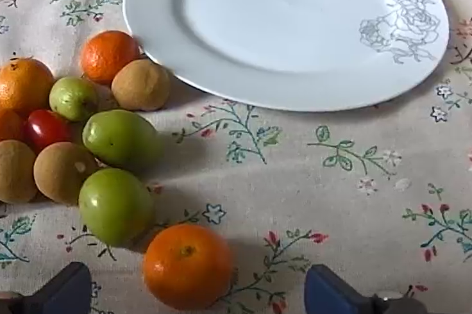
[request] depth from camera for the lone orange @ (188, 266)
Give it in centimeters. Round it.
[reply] about 17 centimeters
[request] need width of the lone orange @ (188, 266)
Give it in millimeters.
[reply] about 34 millimeters
